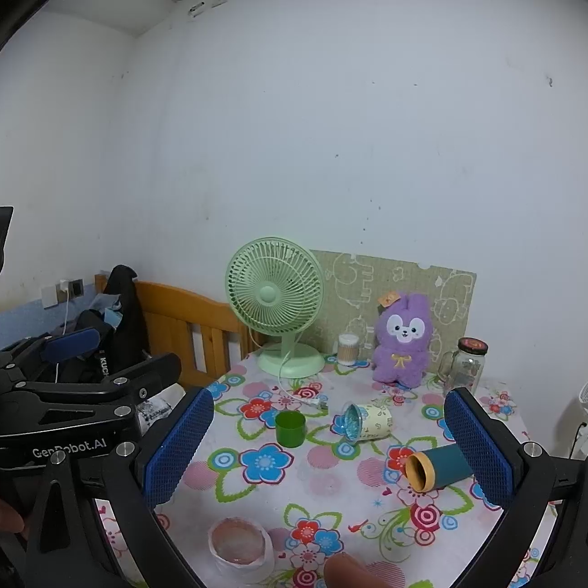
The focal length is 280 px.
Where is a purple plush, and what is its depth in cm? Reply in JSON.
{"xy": [404, 327], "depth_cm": 63.5}
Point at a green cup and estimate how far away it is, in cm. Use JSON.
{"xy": [289, 421], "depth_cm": 45.0}
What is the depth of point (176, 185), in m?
0.80
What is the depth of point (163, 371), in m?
0.13
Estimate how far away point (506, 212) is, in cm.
56.8
